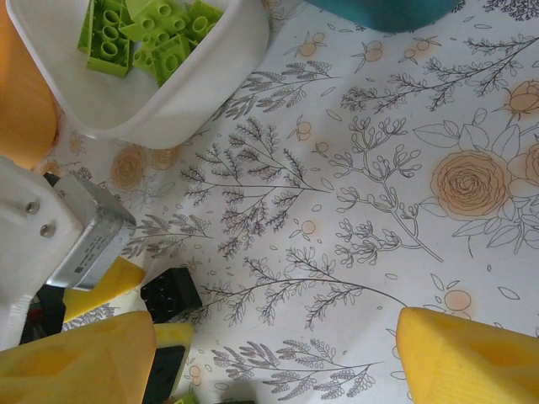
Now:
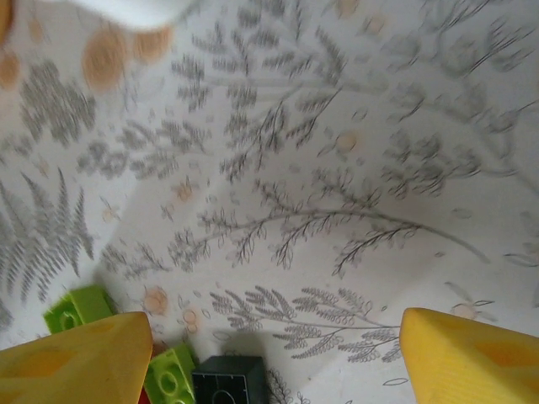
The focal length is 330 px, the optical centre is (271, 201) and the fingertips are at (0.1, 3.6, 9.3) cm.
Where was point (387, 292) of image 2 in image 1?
[346, 339]
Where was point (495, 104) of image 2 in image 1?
[404, 200]
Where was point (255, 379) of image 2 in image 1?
out of view
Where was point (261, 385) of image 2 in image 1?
out of view
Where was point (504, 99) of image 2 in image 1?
[409, 196]
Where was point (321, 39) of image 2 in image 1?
[287, 156]
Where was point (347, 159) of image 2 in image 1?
[310, 240]
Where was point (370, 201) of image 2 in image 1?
[329, 270]
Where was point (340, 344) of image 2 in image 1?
[314, 385]
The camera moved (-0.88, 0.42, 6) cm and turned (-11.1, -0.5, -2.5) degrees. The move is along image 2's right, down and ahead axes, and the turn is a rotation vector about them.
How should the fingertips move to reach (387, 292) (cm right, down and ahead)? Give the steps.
Same point in image 1: (346, 339)
Lens distortion: small
Without the rotation = (346, 339) rotated by (11.1, 0.5, 2.5) degrees = (340, 272)
Parallax in x = 340 - 387 = -47 px
Pixels from centre = 340 - 271 = 69 px
Depth = (focal length · move right - pixels from centre · move ahead) / parallax = (330 · (-0.88) - 69 · 6) / (-47) = (-290.4 - 414) / (-47) = -704.4 / (-47) = 15.0 cm
Right of the camera = (x - centre x) · depth / focal length = (387 - 271) · 15.0 / 330 = 5.3 cm
Down from the camera = (y - centre y) · depth / focal length = (292 - 201) · 15.0 / 330 = 4.1 cm
Offset = (right, down, depth) - fingertips = (5.3, 4.1, 15.0) - (0.1, 3.6, 9.3) = (5.2, 0.5, 5.7) cm
Would closing now pinch that exact spot? no
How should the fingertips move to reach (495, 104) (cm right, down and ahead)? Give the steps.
Same point in image 1: (404, 200)
Lens distortion: small
Without the rotation = (404, 200) rotated by (11.1, 0.5, 2.5) degrees = (411, 141)
Parallax in x = 411 - 495 = -84 px
Pixels from centre = 411 - 271 = 140 px
Depth = (focal length · move right - pixels from centre · move ahead) / parallax = (330 · (-0.88) - 140 · 6) / (-84) = (-290.4 - 840) / (-84) = -1130.4 / (-84) = 13.5 cm
Right of the camera = (x - centre x) · depth / focal length = (495 - 271) · 13.5 / 330 = 9.2 cm
Down from the camera = (y - centre y) · depth / focal length = (104 - 201) · 13.5 / 330 = -4.0 cm
Offset = (right, down, depth) - fingertips = (9.2, -4.0, 13.5) - (0.1, 3.6, 9.3) = (9.1, -7.6, 4.2) cm
Would closing now pinch that exact spot? no
